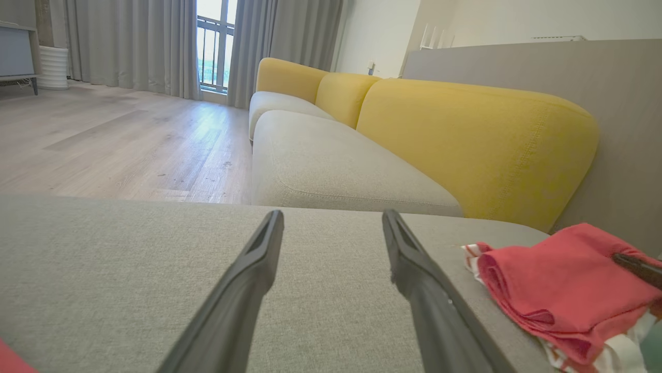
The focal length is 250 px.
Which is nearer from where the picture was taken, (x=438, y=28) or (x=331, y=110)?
(x=438, y=28)

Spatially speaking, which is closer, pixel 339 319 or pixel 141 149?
pixel 339 319

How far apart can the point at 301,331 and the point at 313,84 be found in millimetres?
2691

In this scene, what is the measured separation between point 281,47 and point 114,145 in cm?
246.1

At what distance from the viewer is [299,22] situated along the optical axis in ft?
10.081

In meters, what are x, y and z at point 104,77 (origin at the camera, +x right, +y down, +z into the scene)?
(-2.570, -1.358, 2.759)

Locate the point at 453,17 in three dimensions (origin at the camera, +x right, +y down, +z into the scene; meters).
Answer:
(0.832, -1.217, 1.670)

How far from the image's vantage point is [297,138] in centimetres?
86.6

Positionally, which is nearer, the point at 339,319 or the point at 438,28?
the point at 339,319

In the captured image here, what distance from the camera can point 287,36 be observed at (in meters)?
3.102

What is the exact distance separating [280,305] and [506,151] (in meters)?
0.726

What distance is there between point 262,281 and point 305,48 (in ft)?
12.132

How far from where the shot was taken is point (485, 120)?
0.742 meters

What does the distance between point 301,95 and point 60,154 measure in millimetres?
1950

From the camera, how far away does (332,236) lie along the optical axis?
0.322 m

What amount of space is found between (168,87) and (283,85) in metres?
1.566

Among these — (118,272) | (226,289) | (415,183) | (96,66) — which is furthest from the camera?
(96,66)

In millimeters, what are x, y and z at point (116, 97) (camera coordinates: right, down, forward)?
(-2073, -969, 2364)

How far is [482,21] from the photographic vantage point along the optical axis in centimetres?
146.0

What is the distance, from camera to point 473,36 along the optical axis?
59.60 inches

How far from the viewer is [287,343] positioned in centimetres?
17.7

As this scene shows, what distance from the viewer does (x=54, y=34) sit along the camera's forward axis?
2.150 m

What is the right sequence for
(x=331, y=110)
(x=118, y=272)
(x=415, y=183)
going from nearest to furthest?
(x=118, y=272) < (x=415, y=183) < (x=331, y=110)
